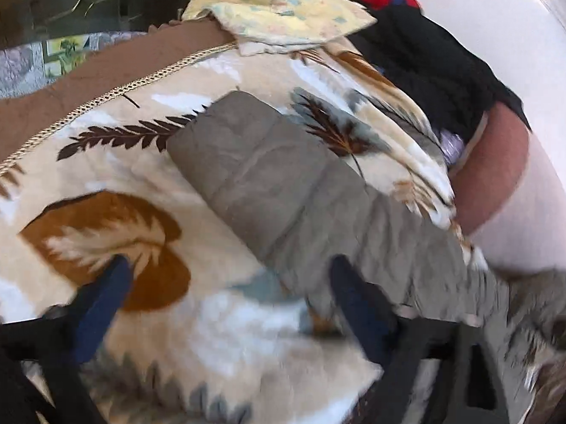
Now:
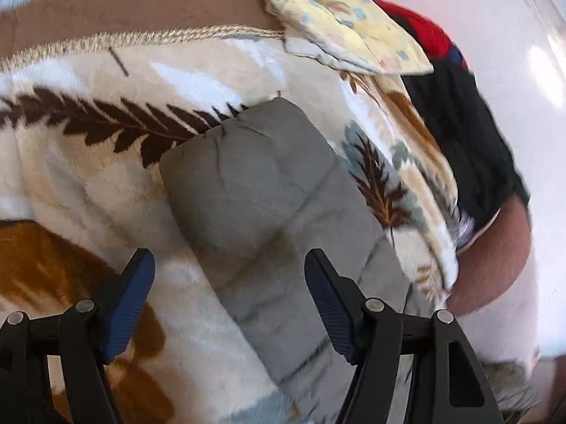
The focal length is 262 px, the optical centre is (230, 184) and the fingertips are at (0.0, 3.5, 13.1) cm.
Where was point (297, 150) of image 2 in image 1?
[246, 119]
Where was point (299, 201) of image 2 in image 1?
[251, 146]
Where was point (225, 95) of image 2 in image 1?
[200, 100]
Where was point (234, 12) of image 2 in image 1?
[197, 41]
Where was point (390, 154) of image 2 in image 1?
[344, 101]
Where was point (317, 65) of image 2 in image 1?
[267, 56]
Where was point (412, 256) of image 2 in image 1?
[383, 174]
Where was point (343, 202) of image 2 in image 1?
[287, 141]
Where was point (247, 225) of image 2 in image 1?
[219, 165]
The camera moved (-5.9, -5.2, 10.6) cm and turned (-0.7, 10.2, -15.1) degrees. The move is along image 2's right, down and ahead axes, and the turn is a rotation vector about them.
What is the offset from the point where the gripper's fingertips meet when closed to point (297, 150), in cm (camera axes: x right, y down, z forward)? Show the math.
Match in image 1: (246, 119)
Lens distortion: small
With the camera's turn undone = (246, 119) rotated by (0.7, -10.2, 15.1) degrees = (217, 116)
Disparity in x = 217 − 297 = -80 px
Pixels from centre = 217 − 230 = -13 px
Depth = (focal length × move right − pixels from centre × move ahead) / disparity = (262 × (-5.9) − (-13) × 10.6) / (-80) = (-1545.8 − (-137.8)) / (-80) = -1408 / (-80) = 17.6 cm
Right of the camera ≈ 4.6 cm
Down from the camera ≈ -2.4 cm
Offset = (right, down, depth) − fingertips = (4.6, -2.4, 17.6) − (0.0, 3.5, 13.1) = (4.6, -5.9, 4.5) cm
Between the fingers? no
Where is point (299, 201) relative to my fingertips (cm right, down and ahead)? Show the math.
Match in image 1: (251, 146)
Lens distortion: small
With the camera's turn undone = (251, 146) rotated by (0.7, -10.2, 15.1) degrees = (214, 143)
Disparity in x = 214 − 299 = -85 px
Pixels from centre = 214 − 230 = -16 px
Depth = (focal length × move right − pixels from centre × move ahead) / disparity = (262 × (-5.9) − (-16) × 10.6) / (-85) = (-1545.8 − (-169.6)) / (-85) = -1376.2 / (-85) = 16.2 cm
Right of the camera = (x − centre x) × depth / focal length = (299 − 230) × 16.2 / 262 = 4.3 cm
Down from the camera = (y − centre y) × depth / focal length = (201 − 184) × 16.2 / 262 = 1.1 cm
Offset = (right, down, depth) − fingertips = (4.3, 1.1, 16.2) − (0.0, 3.5, 13.1) = (4.3, -2.4, 3.1) cm
Between the fingers? no
